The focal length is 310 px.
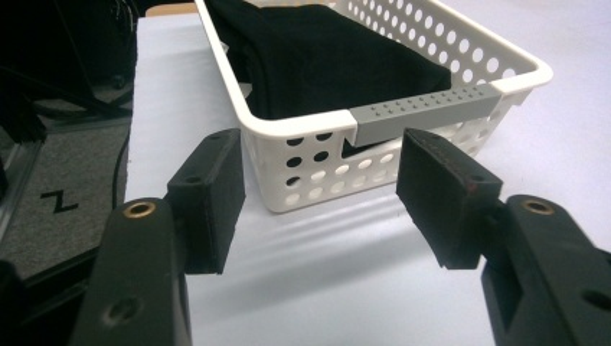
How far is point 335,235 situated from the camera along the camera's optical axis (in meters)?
0.181

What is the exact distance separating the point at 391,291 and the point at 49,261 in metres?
1.015

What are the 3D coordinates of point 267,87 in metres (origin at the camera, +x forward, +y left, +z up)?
(0.207, 0.026, 0.057)

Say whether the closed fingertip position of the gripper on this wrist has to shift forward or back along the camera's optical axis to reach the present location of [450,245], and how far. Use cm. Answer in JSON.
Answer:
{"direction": "back", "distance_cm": 2.3}

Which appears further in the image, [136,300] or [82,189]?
[82,189]

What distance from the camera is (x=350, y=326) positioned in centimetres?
14.8

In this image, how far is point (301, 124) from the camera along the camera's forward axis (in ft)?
0.423

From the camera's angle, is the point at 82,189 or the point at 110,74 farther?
the point at 110,74

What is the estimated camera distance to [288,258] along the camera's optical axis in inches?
6.69

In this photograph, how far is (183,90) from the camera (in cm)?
27.5

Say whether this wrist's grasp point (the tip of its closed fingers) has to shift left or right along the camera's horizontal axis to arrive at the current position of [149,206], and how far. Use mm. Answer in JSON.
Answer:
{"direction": "left", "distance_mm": 43}

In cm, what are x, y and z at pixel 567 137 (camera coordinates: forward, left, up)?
(24.9, -21.0, 2.9)

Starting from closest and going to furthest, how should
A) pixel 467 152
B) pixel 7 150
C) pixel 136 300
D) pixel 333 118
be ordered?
pixel 136 300
pixel 333 118
pixel 467 152
pixel 7 150

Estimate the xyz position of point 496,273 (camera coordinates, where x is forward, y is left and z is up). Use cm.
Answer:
(7.4, -4.5, -2.4)

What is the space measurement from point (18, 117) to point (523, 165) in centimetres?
143.3

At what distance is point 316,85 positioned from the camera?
244mm

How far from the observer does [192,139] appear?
0.762ft

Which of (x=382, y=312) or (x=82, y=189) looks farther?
(x=82, y=189)

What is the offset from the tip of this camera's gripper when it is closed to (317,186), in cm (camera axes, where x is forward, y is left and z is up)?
(6.9, -0.2, -1.2)

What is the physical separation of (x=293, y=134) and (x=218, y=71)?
206 mm

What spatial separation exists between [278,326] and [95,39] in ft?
5.033

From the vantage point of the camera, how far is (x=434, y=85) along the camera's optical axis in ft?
0.747

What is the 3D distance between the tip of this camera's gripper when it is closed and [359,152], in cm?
6.8

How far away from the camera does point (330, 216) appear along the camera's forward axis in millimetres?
189

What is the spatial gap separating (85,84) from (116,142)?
0.393 metres

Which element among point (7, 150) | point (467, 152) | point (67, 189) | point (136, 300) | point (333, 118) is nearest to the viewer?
point (136, 300)

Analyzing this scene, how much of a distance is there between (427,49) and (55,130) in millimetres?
1412
